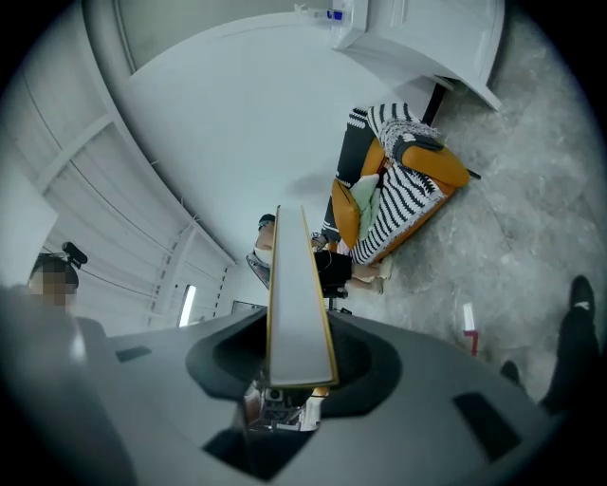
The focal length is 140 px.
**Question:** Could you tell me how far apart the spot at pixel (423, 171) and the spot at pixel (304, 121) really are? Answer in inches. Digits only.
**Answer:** 34.5

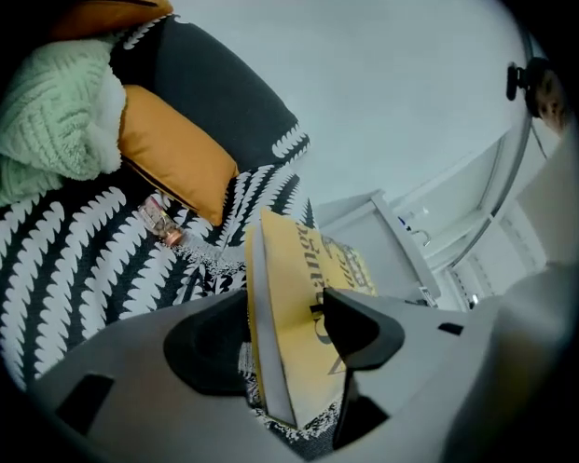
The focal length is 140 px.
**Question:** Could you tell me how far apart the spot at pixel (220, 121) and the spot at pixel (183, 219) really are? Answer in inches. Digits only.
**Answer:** 9.2

